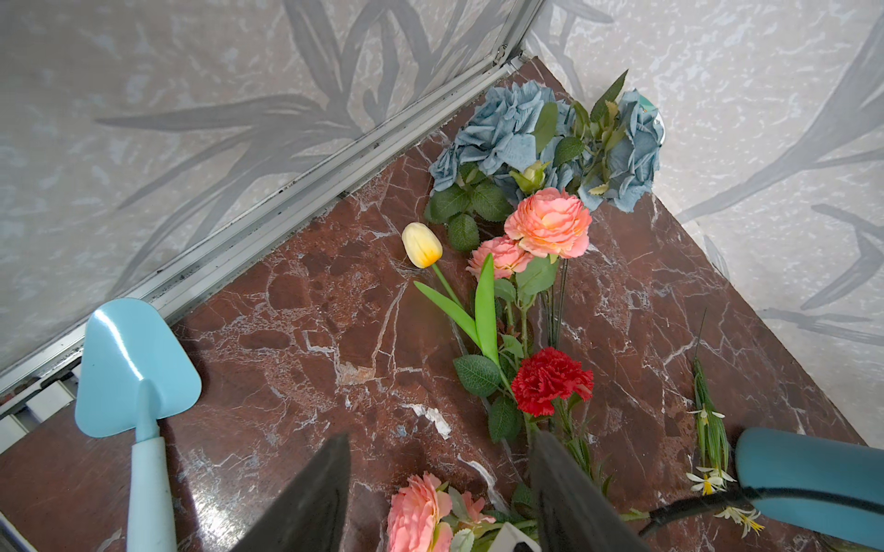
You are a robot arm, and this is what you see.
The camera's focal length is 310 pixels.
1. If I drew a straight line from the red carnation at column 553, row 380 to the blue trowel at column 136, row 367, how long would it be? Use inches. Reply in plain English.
~13 inches
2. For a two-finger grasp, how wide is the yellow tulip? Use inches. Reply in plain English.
About 2 inches, judging by the image.
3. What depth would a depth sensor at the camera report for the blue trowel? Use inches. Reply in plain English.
It's 9 inches away.
